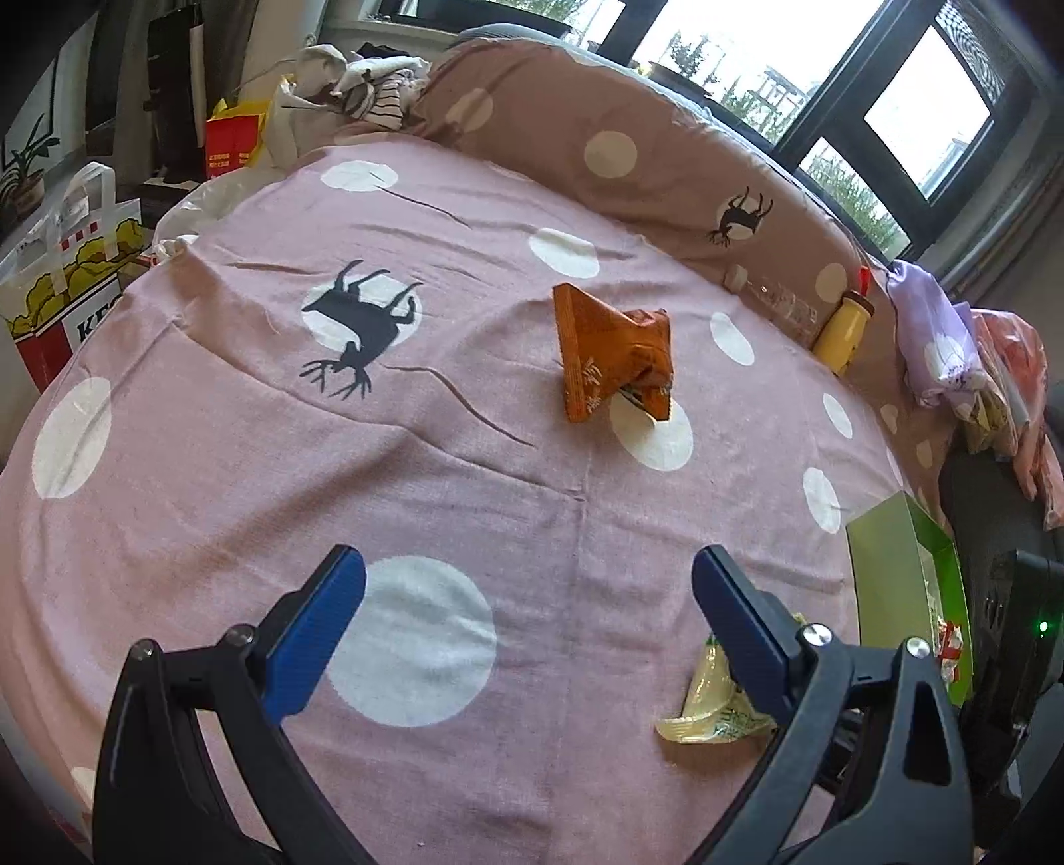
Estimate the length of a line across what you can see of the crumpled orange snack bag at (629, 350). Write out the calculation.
True size: about 6.6 cm
Edge pixels: (561, 355), (671, 347)
Apparent size = sqrt((671 - 561)^2 + (355 - 347)^2) = 110 px
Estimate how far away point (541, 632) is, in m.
0.160
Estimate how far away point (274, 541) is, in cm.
13.3
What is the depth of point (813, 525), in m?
0.278
